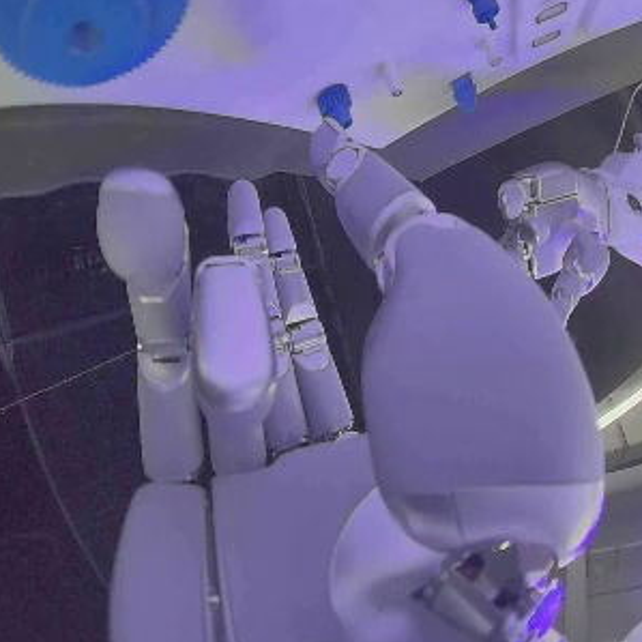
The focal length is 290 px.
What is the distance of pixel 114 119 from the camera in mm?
113

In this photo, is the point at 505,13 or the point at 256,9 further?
the point at 505,13

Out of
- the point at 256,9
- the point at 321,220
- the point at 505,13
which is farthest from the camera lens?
the point at 321,220

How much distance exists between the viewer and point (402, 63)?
0.153 meters

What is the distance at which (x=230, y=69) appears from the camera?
0.382 feet

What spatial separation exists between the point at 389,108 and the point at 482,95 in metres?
0.122

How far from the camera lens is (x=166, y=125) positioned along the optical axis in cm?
13.9

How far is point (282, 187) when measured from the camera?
2.389 ft

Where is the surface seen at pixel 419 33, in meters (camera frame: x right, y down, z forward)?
(0.054, -0.133, 0.126)

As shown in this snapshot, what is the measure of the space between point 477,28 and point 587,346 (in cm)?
137.4

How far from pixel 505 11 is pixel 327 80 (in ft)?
0.400

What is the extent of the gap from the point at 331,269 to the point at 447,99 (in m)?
0.581

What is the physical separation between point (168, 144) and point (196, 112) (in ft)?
0.114

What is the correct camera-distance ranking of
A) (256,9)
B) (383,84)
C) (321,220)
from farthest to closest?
(321,220) > (383,84) > (256,9)

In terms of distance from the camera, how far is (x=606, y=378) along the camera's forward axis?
94.5 cm

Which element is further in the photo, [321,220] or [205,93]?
[321,220]

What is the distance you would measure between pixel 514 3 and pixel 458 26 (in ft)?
0.123

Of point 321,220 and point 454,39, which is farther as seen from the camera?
point 321,220

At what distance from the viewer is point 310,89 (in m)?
0.157

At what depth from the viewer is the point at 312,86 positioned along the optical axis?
155mm

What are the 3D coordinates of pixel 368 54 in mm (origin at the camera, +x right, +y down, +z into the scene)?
(24, -124, 137)

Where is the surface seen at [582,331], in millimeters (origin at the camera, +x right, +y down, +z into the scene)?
(1126, 82, 933)

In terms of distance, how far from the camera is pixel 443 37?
0.133 m
